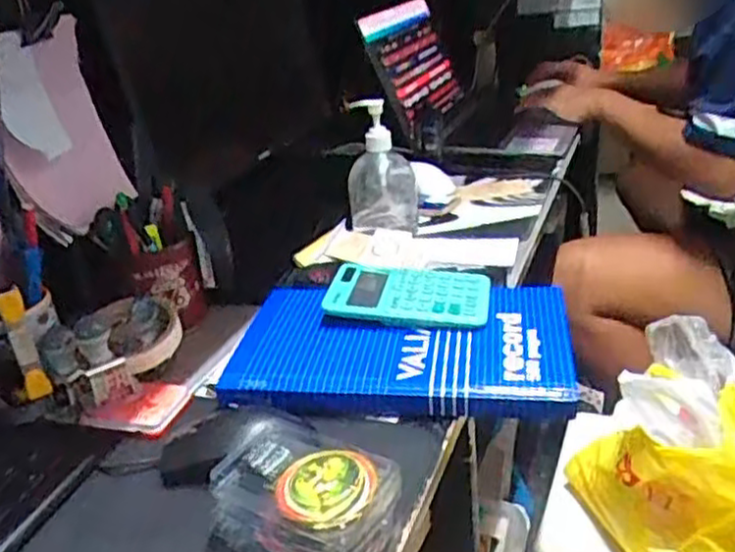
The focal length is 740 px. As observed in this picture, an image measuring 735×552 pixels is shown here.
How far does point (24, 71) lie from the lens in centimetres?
64.1

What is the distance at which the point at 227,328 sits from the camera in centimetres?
77.3

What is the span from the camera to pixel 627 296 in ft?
3.94

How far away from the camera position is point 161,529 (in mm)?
500

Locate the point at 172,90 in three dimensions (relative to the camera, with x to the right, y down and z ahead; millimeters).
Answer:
(-372, -352, 1400)

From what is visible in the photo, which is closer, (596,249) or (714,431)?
(714,431)

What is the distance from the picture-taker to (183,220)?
2.464 ft

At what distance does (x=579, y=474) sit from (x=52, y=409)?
572mm

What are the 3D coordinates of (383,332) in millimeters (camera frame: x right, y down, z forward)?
(14, 51, 662)

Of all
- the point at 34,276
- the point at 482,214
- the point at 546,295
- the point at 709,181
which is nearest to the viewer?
the point at 34,276

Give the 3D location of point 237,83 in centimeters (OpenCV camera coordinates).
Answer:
(-23.6, -34.9, 134.0)

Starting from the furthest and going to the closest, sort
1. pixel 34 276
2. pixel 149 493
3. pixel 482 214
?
pixel 482 214, pixel 34 276, pixel 149 493

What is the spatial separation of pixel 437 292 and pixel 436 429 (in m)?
0.16

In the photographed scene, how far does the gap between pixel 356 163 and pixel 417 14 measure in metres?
1.01

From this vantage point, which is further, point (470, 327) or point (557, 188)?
point (557, 188)

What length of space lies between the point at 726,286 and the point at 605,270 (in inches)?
8.12

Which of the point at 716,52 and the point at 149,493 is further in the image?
the point at 716,52

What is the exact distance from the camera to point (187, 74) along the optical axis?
1.34m

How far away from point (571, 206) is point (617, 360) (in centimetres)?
32.3

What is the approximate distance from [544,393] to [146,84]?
1.10 m

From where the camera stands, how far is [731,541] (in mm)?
720

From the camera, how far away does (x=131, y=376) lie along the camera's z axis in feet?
2.08

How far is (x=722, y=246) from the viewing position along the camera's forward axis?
112.7 cm
